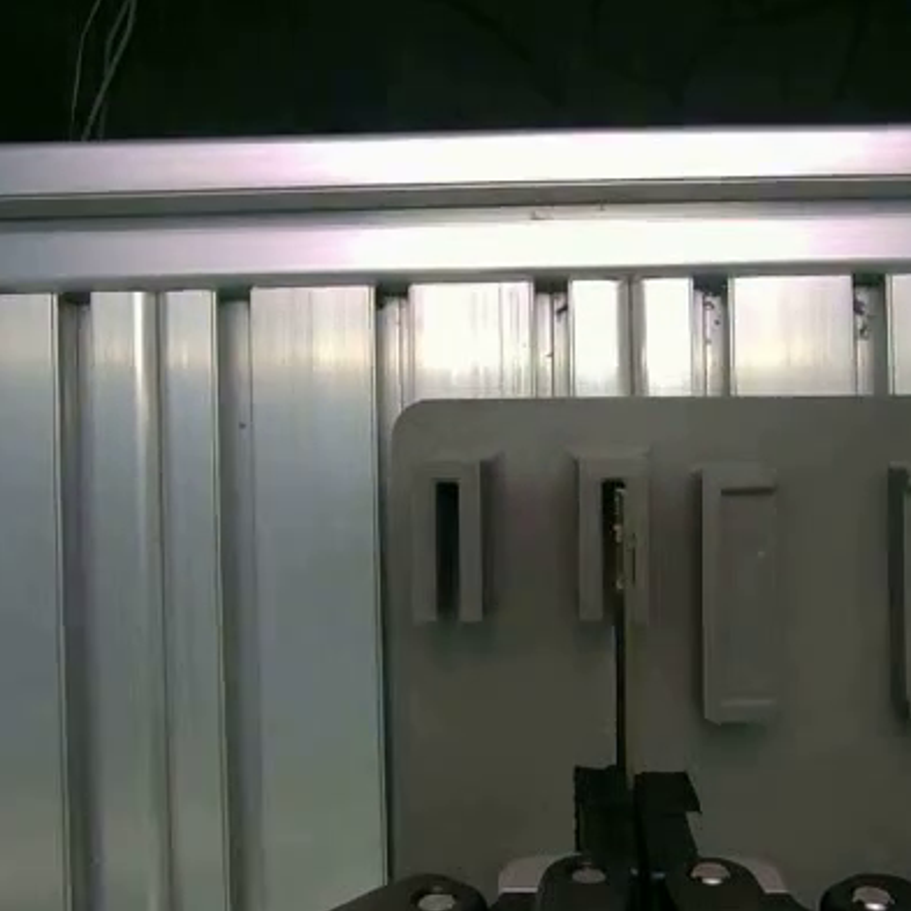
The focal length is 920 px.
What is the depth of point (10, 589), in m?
0.227
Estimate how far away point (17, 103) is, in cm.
105.8
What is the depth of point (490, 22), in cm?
105.3
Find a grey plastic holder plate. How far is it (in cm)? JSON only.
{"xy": [847, 566], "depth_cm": 22.1}
